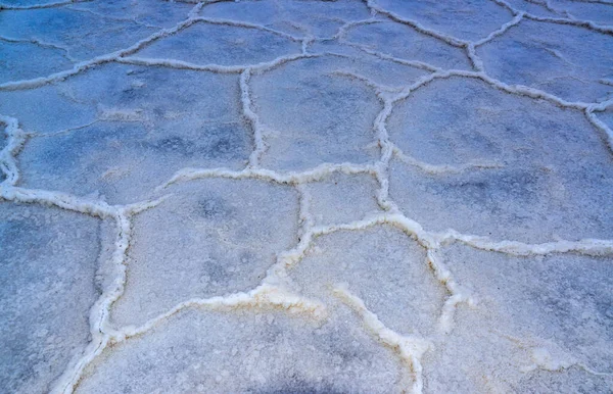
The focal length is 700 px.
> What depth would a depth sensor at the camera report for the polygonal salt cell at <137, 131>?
The picture puts the polygonal salt cell at <137, 131> at a depth of 395 centimetres.
